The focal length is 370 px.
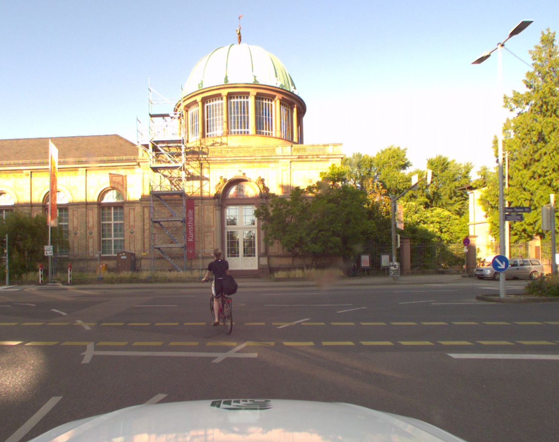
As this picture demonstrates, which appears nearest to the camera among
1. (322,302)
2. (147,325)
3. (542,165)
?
(147,325)

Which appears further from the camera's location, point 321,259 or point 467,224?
point 467,224

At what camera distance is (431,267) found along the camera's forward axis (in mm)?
34381

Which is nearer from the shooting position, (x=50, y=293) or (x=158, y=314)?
(x=158, y=314)

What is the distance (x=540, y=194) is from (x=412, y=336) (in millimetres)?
29706

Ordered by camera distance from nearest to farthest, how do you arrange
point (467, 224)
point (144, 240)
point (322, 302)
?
point (322, 302), point (144, 240), point (467, 224)

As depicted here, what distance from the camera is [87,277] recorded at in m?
24.0

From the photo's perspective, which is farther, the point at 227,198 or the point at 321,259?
the point at 227,198

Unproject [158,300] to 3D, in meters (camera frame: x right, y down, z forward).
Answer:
(-4.76, 3.05, 13.73)

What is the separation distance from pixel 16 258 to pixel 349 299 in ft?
82.6

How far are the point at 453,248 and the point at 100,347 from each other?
38615mm

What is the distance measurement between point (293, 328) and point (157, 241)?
2334 centimetres

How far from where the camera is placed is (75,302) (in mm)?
12908

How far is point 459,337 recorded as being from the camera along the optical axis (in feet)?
23.6

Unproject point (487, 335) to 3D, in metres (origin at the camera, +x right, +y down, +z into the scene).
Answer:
(3.95, 2.20, 7.44)

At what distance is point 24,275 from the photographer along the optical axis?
24.1 metres

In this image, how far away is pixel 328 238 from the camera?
83.2ft

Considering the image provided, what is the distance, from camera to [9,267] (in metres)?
23.5

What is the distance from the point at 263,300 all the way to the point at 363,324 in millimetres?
5781

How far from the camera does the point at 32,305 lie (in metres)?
12.1

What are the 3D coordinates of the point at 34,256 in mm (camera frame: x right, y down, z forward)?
(-18306, 2509, 25298)

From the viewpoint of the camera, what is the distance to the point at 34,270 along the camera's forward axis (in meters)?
24.9

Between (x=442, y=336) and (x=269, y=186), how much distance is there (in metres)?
23.9
